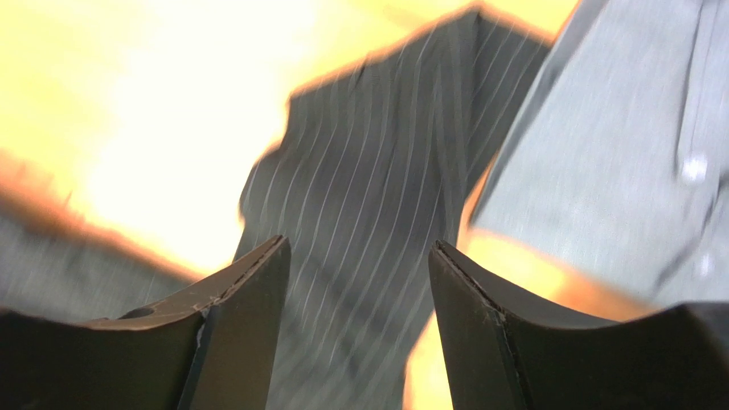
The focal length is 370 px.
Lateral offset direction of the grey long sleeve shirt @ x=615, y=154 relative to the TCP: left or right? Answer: right
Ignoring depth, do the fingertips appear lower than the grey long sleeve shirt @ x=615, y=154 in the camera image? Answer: yes
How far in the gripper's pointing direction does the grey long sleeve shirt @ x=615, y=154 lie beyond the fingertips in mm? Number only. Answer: 87
